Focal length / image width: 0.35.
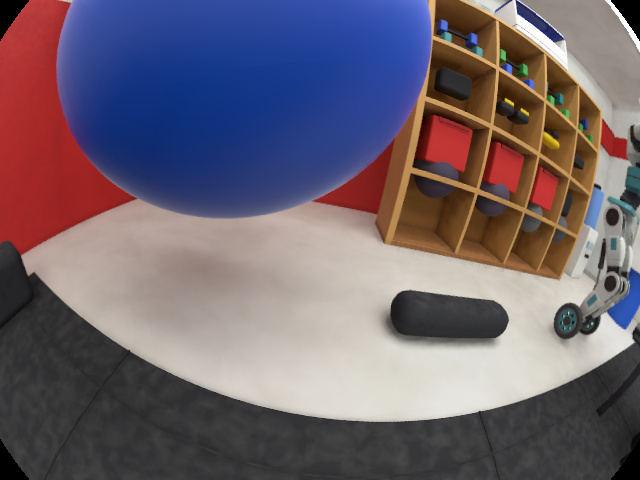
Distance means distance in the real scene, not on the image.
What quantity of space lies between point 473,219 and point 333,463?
212.5 centimetres

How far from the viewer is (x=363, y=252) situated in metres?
1.316

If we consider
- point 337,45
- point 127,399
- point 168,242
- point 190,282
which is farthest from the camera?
point 168,242

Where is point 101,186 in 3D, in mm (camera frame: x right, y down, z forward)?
(-1614, -395, 1090)

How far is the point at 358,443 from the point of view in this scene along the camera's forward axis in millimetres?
353

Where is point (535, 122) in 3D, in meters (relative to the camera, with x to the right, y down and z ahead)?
(1.744, -0.951, 1.060)

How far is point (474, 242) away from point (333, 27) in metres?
2.285

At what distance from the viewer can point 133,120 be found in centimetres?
13.7

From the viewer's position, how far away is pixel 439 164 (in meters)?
1.289

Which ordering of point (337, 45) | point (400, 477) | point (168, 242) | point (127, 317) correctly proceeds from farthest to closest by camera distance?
1. point (168, 242)
2. point (127, 317)
3. point (400, 477)
4. point (337, 45)

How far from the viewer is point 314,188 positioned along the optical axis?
31.8 centimetres

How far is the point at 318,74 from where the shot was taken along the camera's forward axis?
0.159 m

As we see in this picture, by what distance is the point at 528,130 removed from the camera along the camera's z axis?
1.161 metres

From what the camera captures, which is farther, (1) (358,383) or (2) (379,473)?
(1) (358,383)

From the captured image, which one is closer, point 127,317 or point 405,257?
point 127,317

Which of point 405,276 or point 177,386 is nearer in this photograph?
point 177,386

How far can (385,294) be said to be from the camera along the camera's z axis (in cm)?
94.9

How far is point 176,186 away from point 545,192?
2354 millimetres

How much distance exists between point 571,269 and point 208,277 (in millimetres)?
3857

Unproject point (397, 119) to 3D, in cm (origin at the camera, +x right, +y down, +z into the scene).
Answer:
(10.9, -16.9, 27.5)

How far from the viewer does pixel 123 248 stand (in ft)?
2.802

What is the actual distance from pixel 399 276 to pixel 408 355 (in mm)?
531

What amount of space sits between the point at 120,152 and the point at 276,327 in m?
0.640
